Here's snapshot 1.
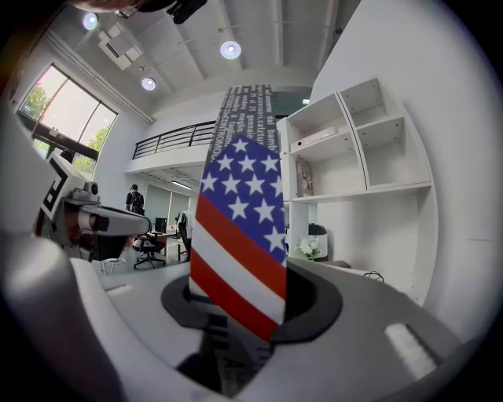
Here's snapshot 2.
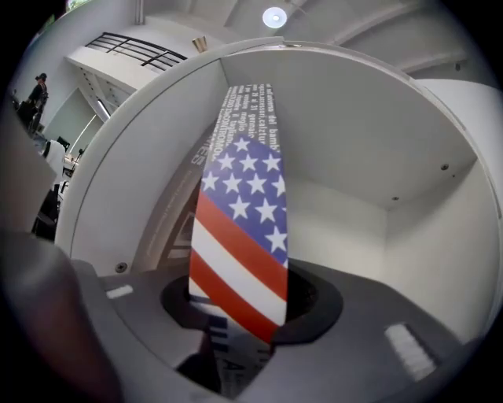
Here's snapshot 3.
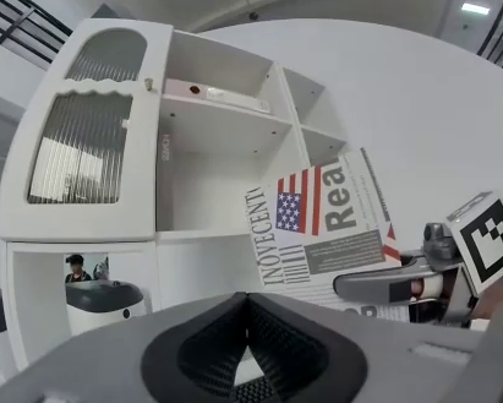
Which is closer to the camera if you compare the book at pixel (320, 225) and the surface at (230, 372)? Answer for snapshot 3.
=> surface at (230, 372)
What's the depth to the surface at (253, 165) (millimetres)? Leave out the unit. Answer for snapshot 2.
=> 67
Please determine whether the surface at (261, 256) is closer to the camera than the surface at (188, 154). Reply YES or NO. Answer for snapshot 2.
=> YES.
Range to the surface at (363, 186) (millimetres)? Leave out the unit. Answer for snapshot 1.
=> 397
